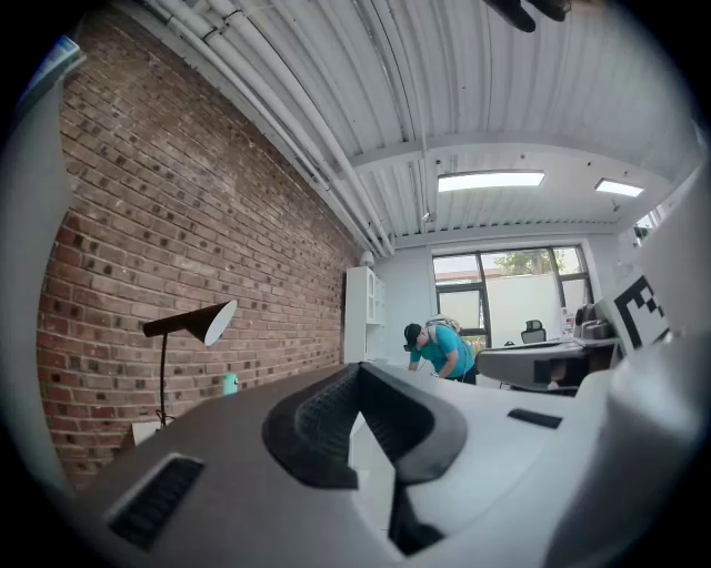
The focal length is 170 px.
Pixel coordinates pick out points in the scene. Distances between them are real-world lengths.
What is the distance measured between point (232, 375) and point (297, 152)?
1.509 metres

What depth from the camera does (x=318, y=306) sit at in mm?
1522

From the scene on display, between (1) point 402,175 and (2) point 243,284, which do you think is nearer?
(2) point 243,284

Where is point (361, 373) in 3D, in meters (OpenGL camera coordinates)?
(0.002, -0.057, -0.100)

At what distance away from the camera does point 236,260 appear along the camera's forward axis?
0.790 meters

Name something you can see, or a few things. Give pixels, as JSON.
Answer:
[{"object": "lamp", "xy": [191, 323]}]

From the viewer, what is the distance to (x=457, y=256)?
3.150 metres

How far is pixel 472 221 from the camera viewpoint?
8.539 ft

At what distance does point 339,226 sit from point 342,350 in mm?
1518

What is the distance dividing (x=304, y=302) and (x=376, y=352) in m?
1.508

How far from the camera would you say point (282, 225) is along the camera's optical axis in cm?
113.9

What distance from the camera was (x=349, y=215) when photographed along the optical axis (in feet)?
6.363

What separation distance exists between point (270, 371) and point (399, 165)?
2.271 metres

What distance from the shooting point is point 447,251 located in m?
3.062

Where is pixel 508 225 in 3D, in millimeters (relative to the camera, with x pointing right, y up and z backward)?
(2983, 1181, -2568)

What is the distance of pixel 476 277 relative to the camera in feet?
9.626

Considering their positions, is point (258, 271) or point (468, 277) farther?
point (468, 277)

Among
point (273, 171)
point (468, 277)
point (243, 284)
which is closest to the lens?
point (243, 284)
